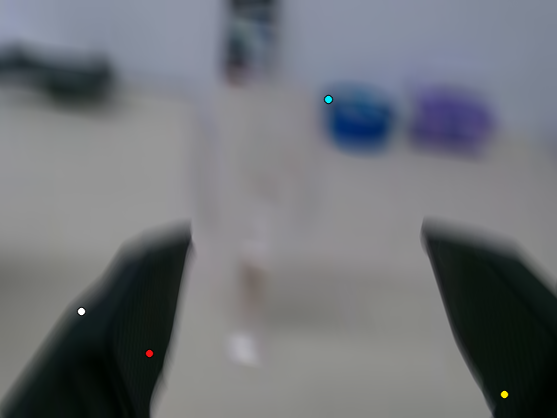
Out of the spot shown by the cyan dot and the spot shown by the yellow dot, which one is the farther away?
The spot shown by the cyan dot.
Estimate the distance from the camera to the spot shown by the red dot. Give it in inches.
3 inches.
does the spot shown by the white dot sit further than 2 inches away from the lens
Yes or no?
Yes.
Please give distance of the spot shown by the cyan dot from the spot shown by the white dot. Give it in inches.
23 inches.
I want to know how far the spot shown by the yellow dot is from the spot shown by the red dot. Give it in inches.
3 inches.
